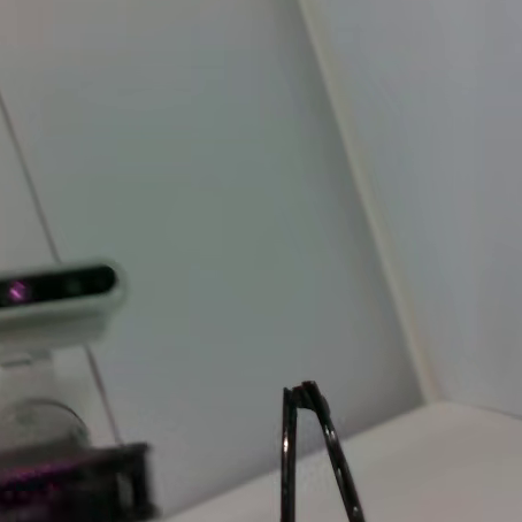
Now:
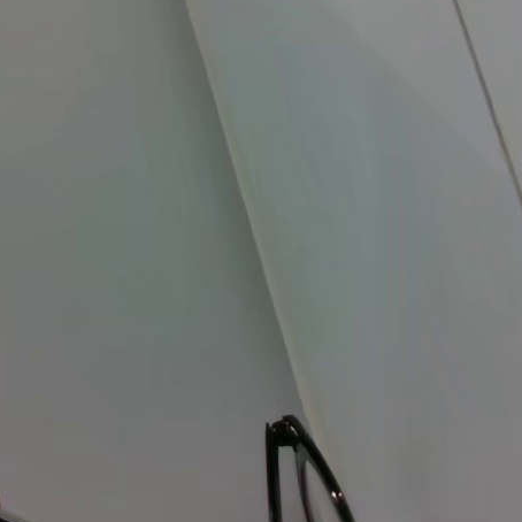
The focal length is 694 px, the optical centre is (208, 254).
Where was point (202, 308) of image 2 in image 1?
[280, 186]
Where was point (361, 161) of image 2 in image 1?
[448, 14]
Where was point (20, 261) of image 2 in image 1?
[97, 147]
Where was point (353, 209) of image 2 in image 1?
[439, 69]
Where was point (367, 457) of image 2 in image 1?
[453, 324]
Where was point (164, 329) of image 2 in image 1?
[243, 209]
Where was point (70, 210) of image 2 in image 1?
[142, 93]
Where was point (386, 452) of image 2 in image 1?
[474, 319]
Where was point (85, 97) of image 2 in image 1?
out of view
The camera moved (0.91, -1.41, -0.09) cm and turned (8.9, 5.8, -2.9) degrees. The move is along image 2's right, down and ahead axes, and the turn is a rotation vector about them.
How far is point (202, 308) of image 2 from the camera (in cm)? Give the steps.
In image 1: (280, 186)
Lens distortion: small
Without the rotation = (280, 186) rotated by (-8.9, -5.8, 2.9) degrees = (210, 296)
Disparity in y = 296 - 308 = -12 px
Pixels from centre = 296 - 254 = 42 px
Depth = (focal length * move down - pixels from centre * move ahead) / disparity = (694 * (-1.41) - 42 * (-0.09)) / (-12) = (-978.54 - (-3.78)) / (-12) = -974.76 / (-12) = 81.2 cm
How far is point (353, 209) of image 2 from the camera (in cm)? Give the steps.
In image 1: (439, 69)
Lens distortion: small
Without the rotation = (439, 69) rotated by (-8.9, -5.8, 2.9) degrees = (364, 194)
Disparity in y = 194 - 209 = -15 px
Pixels from centre = 194 - 254 = -60 px
Depth = (focal length * move down - pixels from centre * move ahead) / disparity = (694 * (-1.41) - (-60) * (-0.09)) / (-15) = (-978.54 - 5.4) / (-15) = -983.94 / (-15) = 65.6 cm
